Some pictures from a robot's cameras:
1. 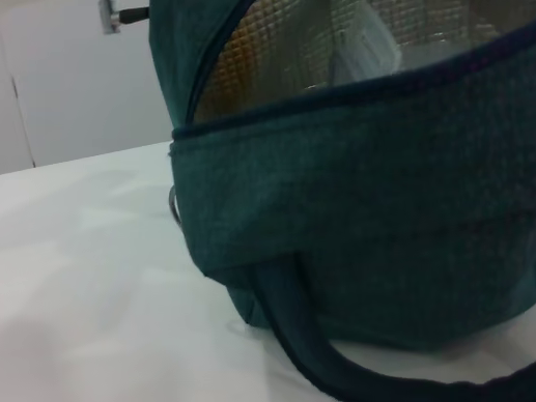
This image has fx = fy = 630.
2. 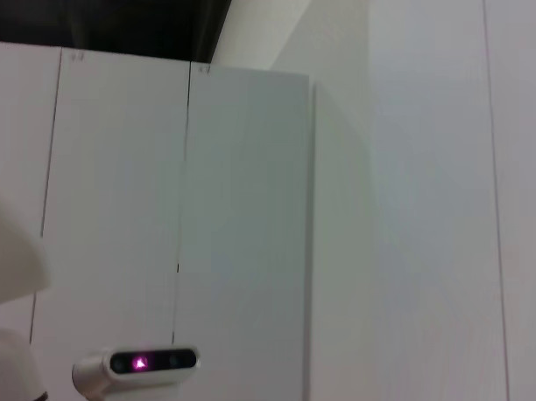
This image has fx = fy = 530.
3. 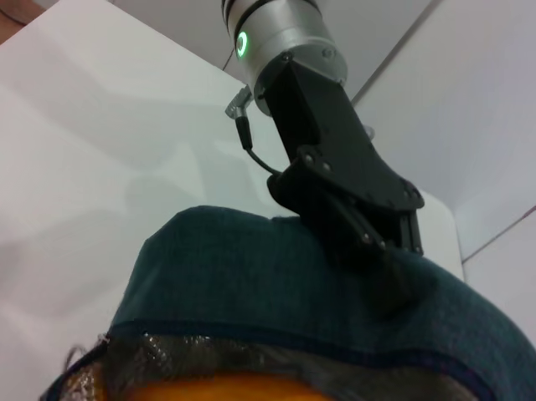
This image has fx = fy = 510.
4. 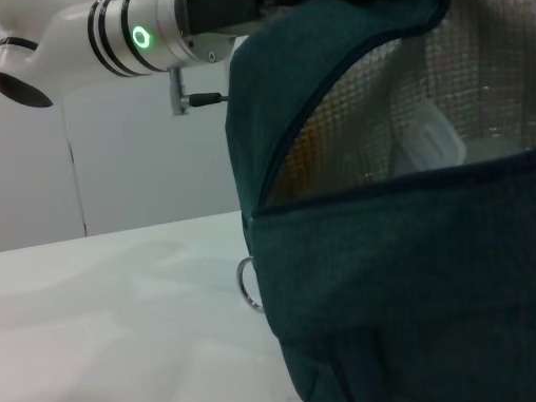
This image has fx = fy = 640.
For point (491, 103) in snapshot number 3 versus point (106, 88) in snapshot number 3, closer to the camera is point (106, 88) in snapshot number 3.
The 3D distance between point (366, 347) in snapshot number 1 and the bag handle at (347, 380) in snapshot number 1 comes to 0.076 m.
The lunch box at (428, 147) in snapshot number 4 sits 0.316 m from the camera.
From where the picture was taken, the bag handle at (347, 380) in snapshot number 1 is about 0.260 m away.
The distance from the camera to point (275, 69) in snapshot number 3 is 0.308 m.
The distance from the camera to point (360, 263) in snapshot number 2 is 1.081 m.
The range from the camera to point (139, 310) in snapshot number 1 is 0.403 m.
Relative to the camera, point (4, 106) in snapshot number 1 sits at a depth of 1.269 m.
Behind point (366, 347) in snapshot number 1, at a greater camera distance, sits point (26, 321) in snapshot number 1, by 0.067 m.
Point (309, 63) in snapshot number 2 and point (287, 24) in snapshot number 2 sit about 0.284 m from each other.
